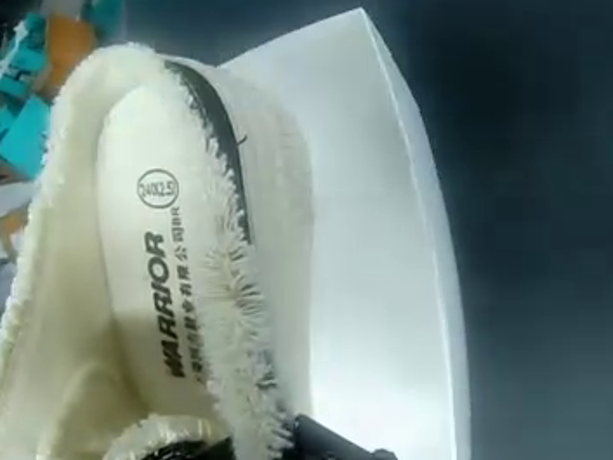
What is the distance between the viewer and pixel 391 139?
0.138m

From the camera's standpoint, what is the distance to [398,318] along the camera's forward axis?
0.451 feet

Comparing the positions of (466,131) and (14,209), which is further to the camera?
(14,209)

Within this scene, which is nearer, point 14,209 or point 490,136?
point 490,136

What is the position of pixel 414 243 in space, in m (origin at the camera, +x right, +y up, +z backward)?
(0.041, -0.004, -0.134)

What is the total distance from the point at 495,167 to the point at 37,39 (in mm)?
1578

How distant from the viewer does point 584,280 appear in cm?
21.3

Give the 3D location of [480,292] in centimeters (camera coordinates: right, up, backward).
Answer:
(12.9, -4.2, -24.8)

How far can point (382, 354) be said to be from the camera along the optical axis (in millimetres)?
140

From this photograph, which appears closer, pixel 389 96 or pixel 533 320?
pixel 389 96

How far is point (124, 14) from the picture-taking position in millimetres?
444

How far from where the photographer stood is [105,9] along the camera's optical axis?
1405 millimetres

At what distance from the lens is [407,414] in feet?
0.441

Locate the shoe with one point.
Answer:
(151, 313)

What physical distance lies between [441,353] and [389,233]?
0.051 meters

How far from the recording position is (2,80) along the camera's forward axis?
0.947 m

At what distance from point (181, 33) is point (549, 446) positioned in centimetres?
56.5

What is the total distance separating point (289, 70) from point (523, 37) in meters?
0.215
